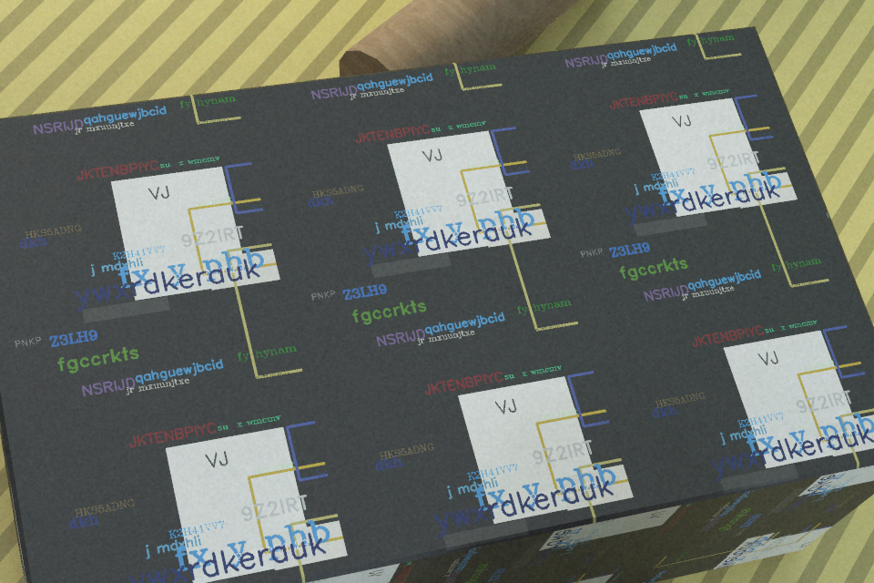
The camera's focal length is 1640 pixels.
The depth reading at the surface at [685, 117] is 33 cm.
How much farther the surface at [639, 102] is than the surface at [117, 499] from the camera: 6 cm.
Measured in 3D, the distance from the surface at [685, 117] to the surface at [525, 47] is 9 cm.
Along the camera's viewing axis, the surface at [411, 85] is 32 cm out.
